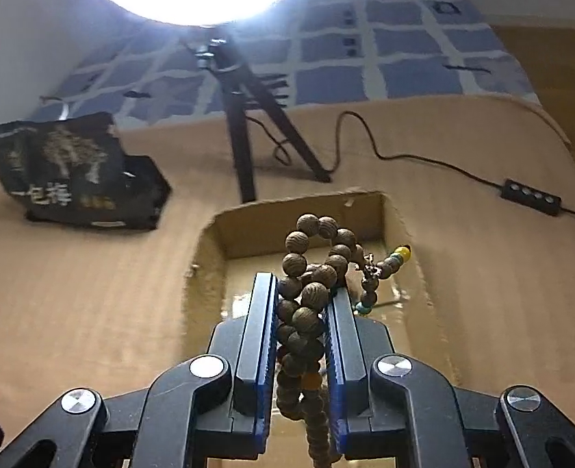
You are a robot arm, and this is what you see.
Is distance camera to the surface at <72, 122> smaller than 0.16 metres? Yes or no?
no
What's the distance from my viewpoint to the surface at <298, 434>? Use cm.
approx. 29.1 centimetres
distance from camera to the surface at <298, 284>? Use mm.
approx. 116 millimetres
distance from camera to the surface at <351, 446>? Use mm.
approx. 71 millimetres
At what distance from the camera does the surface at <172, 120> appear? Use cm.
approx. 64.1 centimetres
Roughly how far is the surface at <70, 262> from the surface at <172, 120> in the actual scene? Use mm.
approx. 294 millimetres
